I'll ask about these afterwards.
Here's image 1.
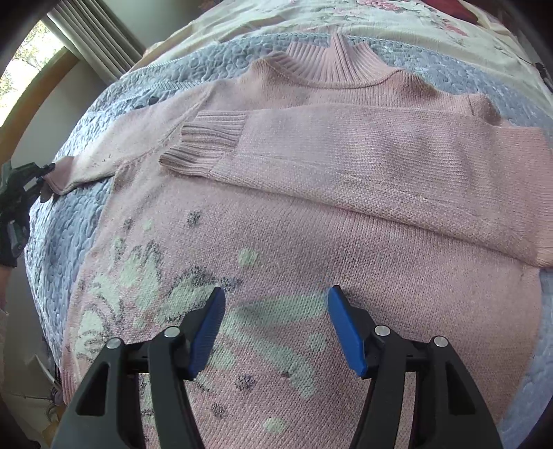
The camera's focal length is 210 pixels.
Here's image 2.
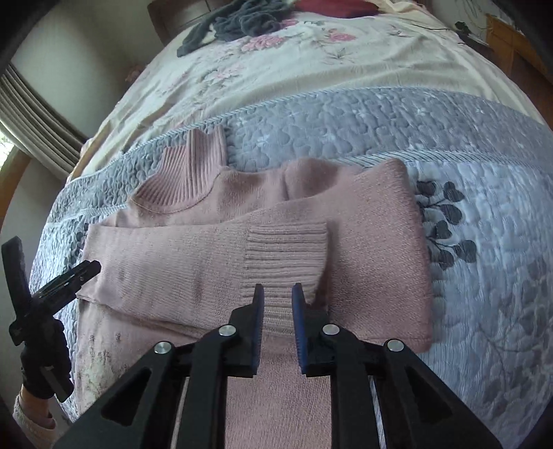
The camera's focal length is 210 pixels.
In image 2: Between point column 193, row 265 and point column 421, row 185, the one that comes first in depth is point column 421, row 185.
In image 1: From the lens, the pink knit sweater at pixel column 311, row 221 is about 0.133 m away.
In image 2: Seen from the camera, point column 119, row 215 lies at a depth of 0.308 m.
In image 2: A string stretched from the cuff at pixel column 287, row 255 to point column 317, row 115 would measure 0.202 m.
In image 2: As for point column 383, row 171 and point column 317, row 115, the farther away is point column 317, row 115.
